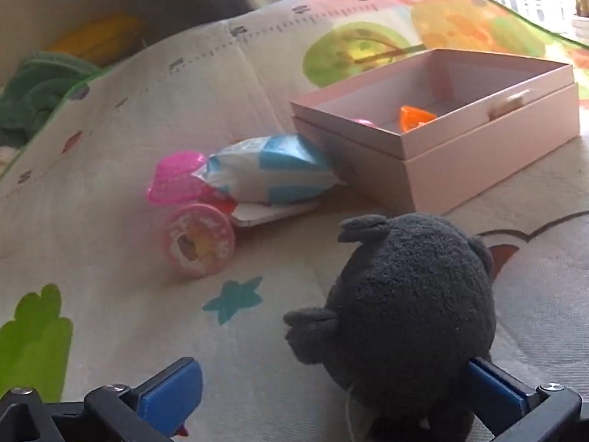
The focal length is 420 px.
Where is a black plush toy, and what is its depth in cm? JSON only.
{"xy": [399, 327], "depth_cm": 13.6}
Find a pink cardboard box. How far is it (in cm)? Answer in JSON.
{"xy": [506, 109], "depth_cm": 27.8}
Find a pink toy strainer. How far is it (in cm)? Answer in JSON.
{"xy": [175, 183], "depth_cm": 36.6}
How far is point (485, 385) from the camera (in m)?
0.116
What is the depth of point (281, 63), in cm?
50.6
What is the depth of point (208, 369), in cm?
23.9
